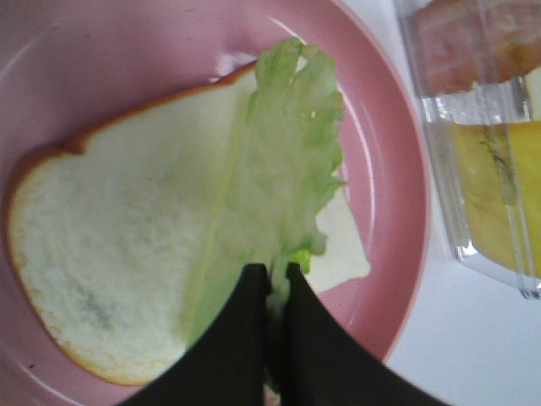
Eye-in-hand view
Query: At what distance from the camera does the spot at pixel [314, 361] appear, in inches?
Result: Estimated at 2.8 in.
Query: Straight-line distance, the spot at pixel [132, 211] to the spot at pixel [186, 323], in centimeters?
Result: 4.8 cm or so.
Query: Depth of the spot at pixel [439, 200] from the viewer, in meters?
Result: Around 0.250 m.
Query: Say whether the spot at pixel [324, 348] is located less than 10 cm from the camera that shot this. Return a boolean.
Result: true
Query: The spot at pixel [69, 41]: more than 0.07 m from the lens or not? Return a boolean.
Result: true
